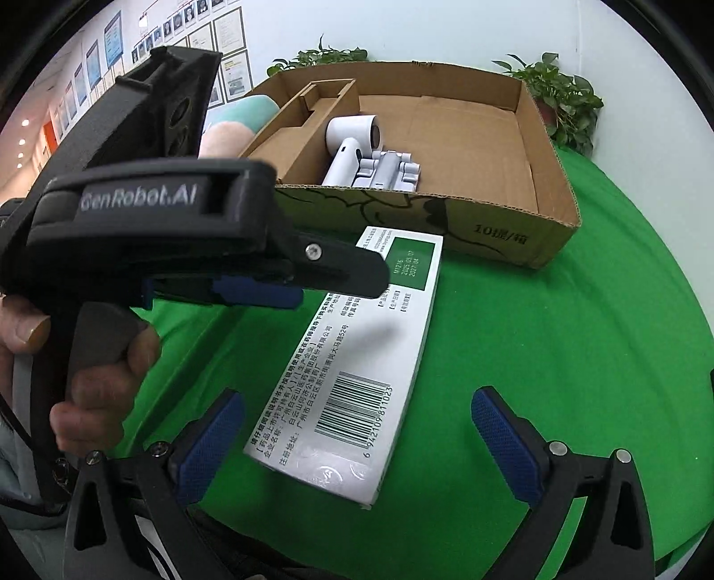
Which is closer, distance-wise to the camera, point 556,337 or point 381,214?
point 556,337

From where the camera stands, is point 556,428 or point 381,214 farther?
point 381,214

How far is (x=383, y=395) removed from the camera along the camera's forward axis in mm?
120

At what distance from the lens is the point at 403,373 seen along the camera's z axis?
126mm

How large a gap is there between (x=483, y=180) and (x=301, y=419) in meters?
0.306

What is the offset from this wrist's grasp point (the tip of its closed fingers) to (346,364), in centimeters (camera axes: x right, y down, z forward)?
(-0.6, -0.9, 0.3)

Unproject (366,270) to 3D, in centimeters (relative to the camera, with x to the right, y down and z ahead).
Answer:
(0.4, -1.5, 10.4)

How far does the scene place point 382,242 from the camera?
0.194 m

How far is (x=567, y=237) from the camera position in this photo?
163mm

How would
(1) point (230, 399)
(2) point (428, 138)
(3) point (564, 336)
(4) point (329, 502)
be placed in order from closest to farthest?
(1) point (230, 399)
(4) point (329, 502)
(3) point (564, 336)
(2) point (428, 138)

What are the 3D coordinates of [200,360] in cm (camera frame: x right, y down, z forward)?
(-11.9, 3.9, 18.1)

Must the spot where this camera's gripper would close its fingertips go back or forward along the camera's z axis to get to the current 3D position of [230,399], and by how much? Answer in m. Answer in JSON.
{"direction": "back", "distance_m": 0.032}

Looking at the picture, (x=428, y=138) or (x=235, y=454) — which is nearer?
(x=235, y=454)

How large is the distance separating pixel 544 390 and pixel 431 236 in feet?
0.457

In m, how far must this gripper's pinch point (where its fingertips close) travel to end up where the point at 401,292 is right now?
0.060

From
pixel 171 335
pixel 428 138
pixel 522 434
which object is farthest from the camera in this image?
pixel 428 138

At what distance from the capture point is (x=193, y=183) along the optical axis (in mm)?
48

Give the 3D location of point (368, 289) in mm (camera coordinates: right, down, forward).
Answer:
(5, -8, 108)

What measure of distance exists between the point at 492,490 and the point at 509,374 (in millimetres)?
79

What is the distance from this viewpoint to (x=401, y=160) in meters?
0.276

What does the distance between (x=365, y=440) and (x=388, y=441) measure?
1.0 centimetres

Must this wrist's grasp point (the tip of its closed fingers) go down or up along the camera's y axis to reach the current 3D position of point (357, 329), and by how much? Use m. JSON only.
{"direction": "up", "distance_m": 0.025}

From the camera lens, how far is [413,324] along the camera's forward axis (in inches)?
5.65

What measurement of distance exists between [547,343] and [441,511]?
14.4cm

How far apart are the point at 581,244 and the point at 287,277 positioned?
1.151 feet

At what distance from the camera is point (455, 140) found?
0.306 meters

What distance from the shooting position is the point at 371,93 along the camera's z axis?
1.297ft
